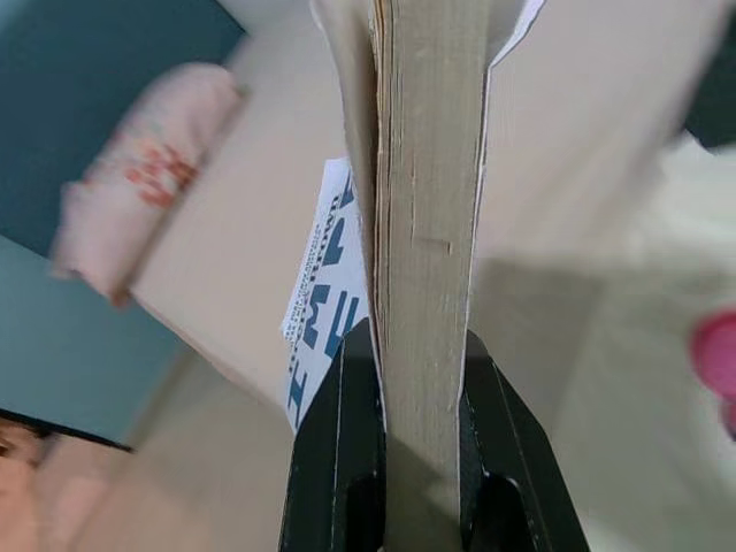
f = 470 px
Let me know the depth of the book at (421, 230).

approximately 6.5cm

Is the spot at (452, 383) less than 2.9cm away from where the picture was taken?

no

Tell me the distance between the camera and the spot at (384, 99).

approximately 6.4cm

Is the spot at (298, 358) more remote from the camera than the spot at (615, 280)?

no

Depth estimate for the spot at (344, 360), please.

approximately 8.2cm

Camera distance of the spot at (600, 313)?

approximately 32.3cm

